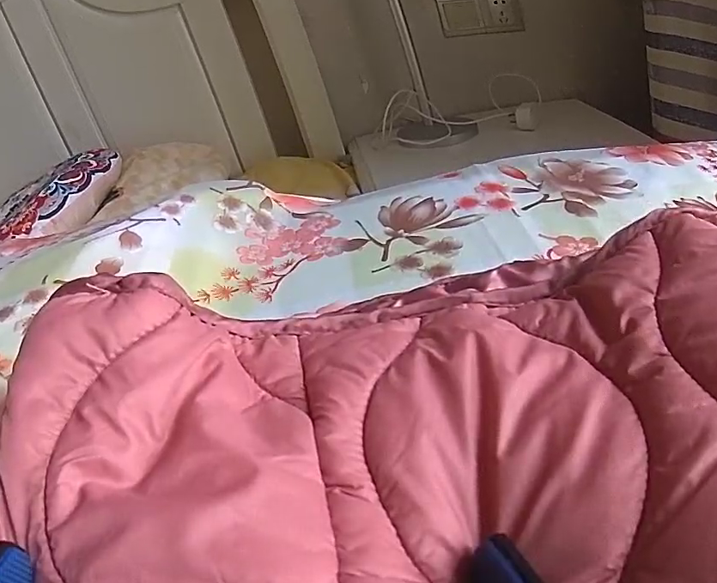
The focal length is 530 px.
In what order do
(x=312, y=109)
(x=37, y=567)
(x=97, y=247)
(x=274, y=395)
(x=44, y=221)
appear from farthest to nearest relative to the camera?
(x=312, y=109)
(x=44, y=221)
(x=97, y=247)
(x=274, y=395)
(x=37, y=567)

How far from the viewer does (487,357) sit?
0.455 feet

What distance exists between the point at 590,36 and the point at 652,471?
1.112m

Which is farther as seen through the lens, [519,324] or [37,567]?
[519,324]

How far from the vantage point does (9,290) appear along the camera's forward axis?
10.33 inches

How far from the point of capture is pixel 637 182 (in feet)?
1.082

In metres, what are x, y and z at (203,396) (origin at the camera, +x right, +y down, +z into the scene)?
(-0.039, 0.026, 0.128)

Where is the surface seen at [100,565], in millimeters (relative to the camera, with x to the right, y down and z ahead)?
(-50, 53, 85)

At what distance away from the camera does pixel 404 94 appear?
0.977m

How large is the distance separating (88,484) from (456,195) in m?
0.303

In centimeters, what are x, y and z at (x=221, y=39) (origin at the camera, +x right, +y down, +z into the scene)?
(-22.0, -46.9, 87.1)

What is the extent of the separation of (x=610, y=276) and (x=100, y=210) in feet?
2.462

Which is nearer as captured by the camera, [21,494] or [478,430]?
[21,494]

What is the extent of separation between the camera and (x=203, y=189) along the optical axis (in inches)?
14.46

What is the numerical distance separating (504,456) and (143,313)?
0.101 metres

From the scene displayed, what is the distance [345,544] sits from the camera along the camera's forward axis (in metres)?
0.101

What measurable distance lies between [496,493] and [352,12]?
96.9cm

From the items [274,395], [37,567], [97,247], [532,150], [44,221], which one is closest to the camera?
[37,567]

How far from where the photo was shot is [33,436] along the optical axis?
0.107m

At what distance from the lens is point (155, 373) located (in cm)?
12.5

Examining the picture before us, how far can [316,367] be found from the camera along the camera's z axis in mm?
147

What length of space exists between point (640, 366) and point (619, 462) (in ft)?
0.104

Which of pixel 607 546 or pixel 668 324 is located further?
pixel 668 324
